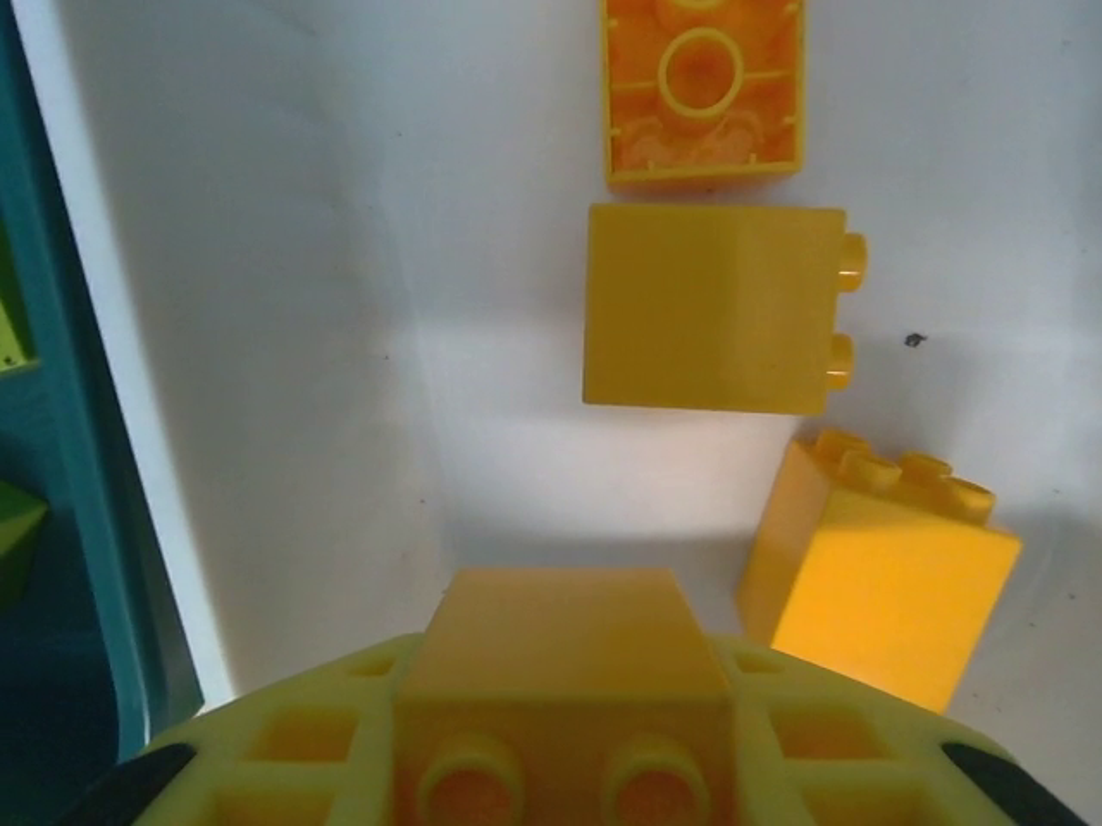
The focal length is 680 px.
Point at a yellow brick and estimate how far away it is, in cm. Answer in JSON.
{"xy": [710, 300], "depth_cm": 10.5}
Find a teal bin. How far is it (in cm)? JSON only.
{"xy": [97, 675], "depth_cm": 16.8}
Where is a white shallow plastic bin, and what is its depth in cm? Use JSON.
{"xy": [328, 197], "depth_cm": 12.9}
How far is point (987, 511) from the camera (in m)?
0.108
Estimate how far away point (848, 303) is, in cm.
13.1
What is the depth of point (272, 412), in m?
0.108
